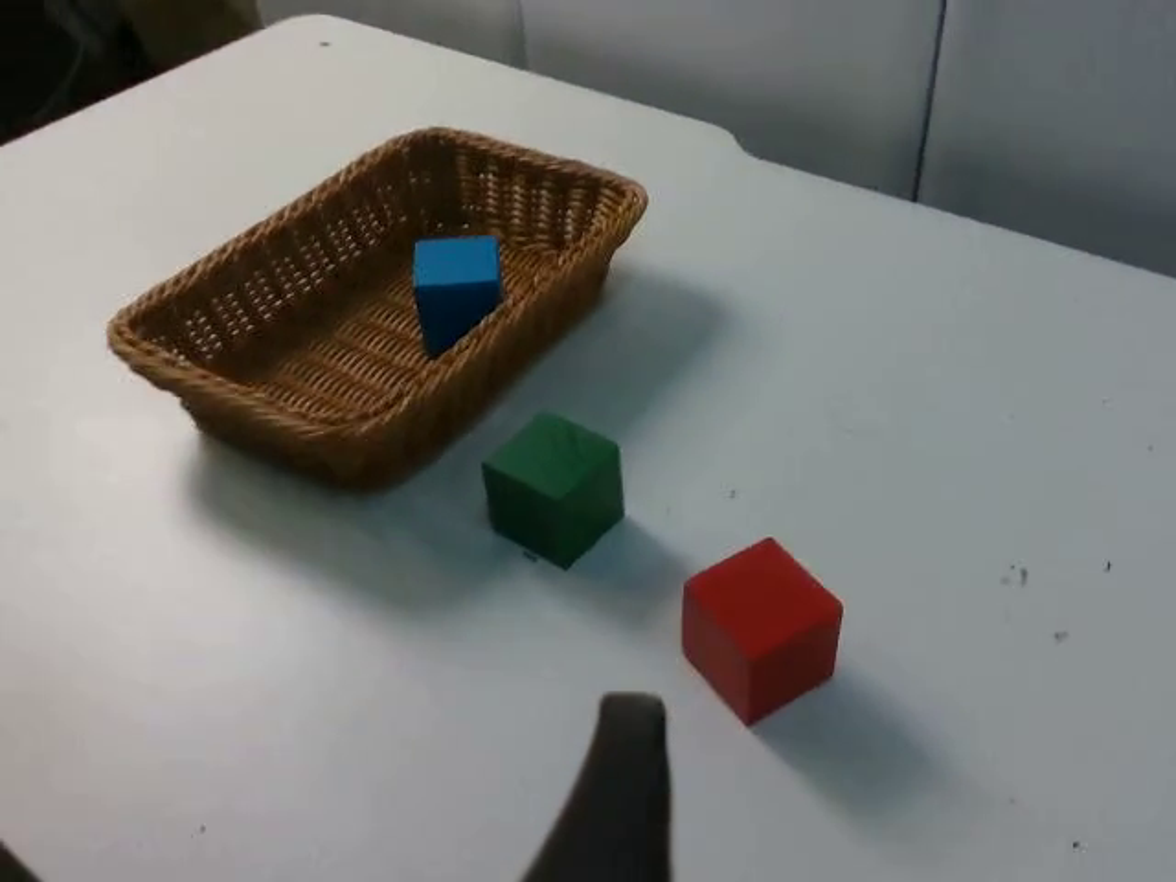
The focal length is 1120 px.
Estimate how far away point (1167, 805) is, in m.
0.449
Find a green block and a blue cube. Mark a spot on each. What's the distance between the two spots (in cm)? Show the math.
Green block: at (554, 478), depth: about 53.0 cm
Blue cube: at (454, 271), depth: about 64.1 cm
Gap in the image plane: about 13.3 cm
Depth gap = 64.1 - 53.0 = 11.1 cm
Total distance = sqrt(gap in the image plane^2 + depth gap^2) = sqrt(13.3^2 + 11.1^2) = 17.3 cm
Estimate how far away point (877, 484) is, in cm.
59.0
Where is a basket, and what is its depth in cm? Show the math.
Location: (283, 339)
Edge pixels: (204, 429), (611, 172)
Size in pixels = sqrt((611 - 204)^2 + (429 - 172)^2) = 481 px
Actual size: about 29.5 cm
Depth = focal length * actual size / size in pixels = 1120 * 29.5 / 481 = 68.7 cm
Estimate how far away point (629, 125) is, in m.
0.906
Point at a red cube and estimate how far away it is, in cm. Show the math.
Location: (761, 623)
Edge pixels: (710, 569), (812, 686)
Size in pixels = sqrt((812 - 710)^2 + (686 - 569)^2) = 155 px
Actual size: about 6.9 cm
Depth = focal length * actual size / size in pixels = 1120 * 6.9 / 155 = 49.9 cm
